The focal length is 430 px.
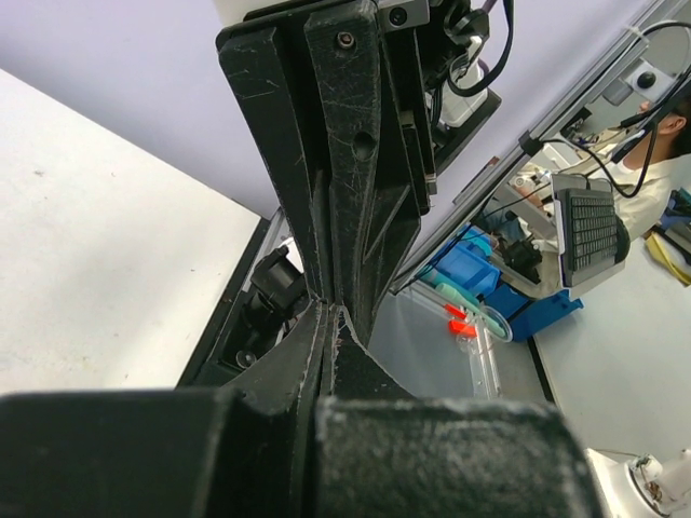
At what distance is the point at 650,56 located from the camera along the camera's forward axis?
607 mm

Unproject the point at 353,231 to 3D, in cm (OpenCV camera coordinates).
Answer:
(0.4, -1.2, 15.2)

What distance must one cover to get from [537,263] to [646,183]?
42.3 centimetres

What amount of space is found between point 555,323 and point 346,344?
10.296 ft

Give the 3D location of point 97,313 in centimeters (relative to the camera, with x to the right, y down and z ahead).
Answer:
(-30.6, 6.2, 52.4)

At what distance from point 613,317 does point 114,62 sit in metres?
2.79

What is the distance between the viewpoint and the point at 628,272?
2577 mm

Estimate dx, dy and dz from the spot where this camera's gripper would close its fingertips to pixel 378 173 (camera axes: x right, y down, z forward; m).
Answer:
(0.020, -0.056, 0.031)

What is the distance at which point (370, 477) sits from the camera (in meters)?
0.03

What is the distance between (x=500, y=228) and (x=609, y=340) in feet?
4.87

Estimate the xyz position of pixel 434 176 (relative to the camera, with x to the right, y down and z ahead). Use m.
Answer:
(0.042, -0.041, 0.197)

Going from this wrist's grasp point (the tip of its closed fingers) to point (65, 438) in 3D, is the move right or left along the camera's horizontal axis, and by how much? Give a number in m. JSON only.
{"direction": "left", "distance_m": 0.016}

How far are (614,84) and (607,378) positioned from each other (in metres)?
2.26

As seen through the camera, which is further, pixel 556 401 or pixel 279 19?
pixel 556 401

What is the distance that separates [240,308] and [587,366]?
255.0cm

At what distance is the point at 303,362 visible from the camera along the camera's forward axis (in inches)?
3.62

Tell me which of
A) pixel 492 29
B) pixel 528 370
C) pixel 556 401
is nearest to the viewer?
pixel 492 29

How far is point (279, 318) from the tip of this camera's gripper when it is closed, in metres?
0.50

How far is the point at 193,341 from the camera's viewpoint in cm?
57.2

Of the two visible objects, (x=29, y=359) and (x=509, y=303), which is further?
(x=509, y=303)

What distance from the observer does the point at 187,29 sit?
69.0 centimetres

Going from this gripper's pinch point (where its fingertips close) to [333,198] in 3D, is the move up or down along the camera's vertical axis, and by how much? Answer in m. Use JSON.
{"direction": "up", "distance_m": 0.041}

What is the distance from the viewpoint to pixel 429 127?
0.613 feet

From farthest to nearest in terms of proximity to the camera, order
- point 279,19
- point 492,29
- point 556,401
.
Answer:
point 556,401, point 492,29, point 279,19

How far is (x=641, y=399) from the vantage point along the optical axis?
217.4cm

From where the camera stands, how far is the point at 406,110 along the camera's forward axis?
176 mm

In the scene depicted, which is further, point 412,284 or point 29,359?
point 412,284
